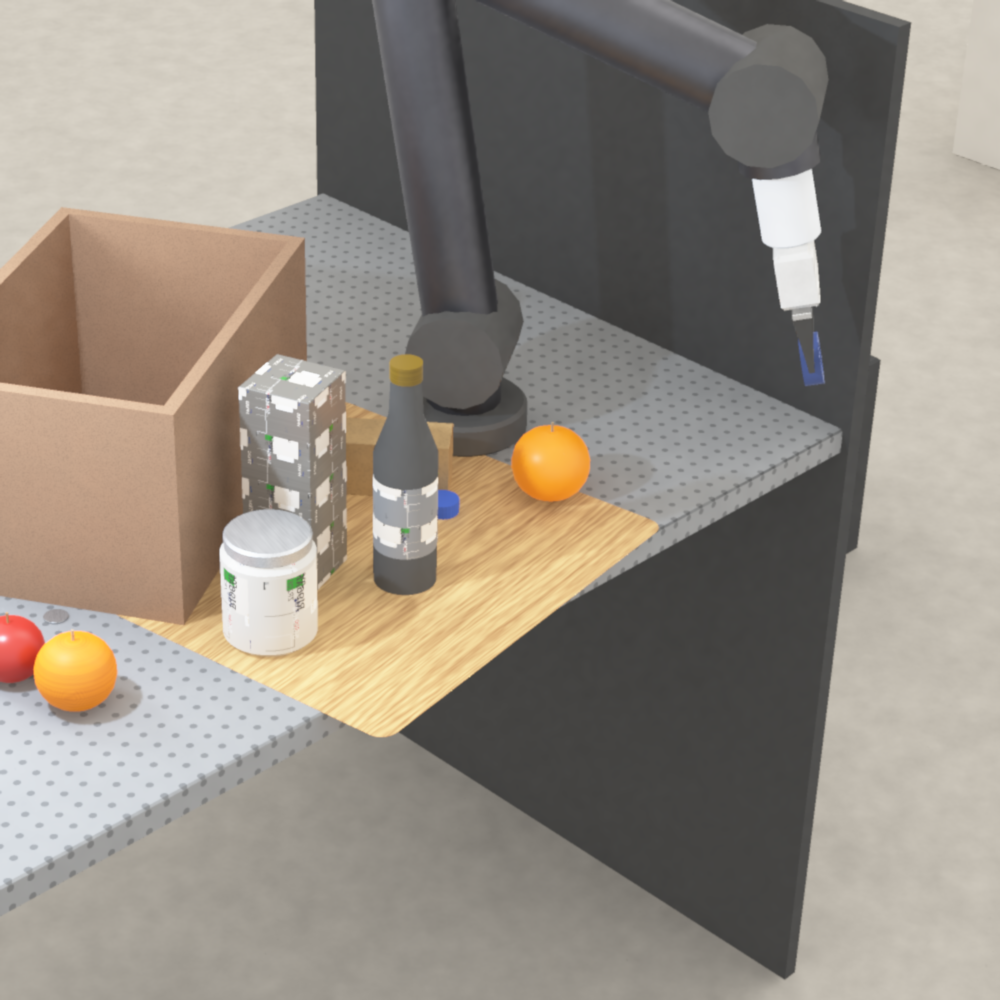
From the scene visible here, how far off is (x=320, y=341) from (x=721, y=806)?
2.490 ft

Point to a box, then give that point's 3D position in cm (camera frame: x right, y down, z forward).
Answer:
(298, 450), at (-18.2, -4.5, 211.0)

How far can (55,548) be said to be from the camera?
6.985ft

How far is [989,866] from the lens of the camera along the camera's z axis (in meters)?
3.078

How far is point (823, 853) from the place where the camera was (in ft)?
10.143

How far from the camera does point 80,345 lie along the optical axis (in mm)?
2454

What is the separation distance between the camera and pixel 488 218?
2.771 metres

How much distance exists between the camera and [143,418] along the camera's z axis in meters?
2.034

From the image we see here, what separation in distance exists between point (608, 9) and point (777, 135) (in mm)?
196

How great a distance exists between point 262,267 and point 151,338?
0.158 metres

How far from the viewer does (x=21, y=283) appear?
228.4 centimetres

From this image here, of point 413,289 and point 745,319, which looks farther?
point 413,289

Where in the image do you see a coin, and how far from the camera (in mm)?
(55, 616), 2143 mm

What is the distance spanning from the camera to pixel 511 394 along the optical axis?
8.073ft

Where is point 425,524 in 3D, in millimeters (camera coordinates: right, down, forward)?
(-69, 23, 2159)

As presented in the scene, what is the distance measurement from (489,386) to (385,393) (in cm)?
19.1

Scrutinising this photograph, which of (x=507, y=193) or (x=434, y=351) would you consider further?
(x=507, y=193)

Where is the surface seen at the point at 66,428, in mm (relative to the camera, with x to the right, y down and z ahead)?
(-382, -63, 2059)

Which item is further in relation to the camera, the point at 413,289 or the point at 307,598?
the point at 413,289
